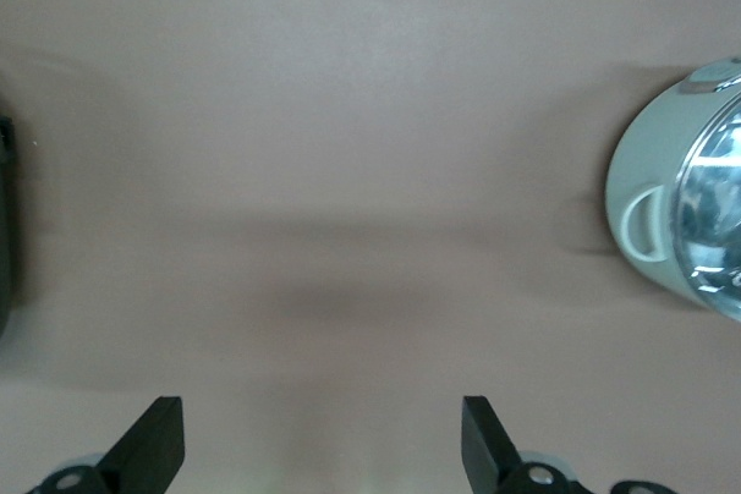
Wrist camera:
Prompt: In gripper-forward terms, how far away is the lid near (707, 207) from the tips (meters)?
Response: 0.256

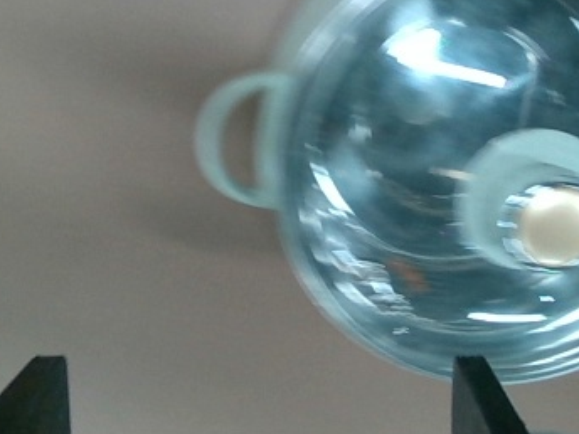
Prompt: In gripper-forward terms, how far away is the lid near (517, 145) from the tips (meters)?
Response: 0.120

